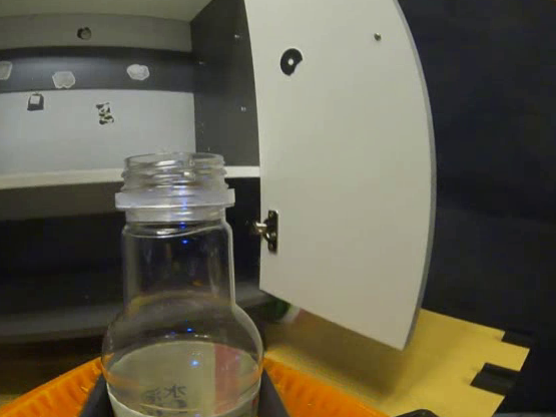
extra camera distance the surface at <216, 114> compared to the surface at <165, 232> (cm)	47.2
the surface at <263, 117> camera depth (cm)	42.9
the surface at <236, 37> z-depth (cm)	47.6
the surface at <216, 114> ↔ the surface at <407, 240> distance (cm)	43.3
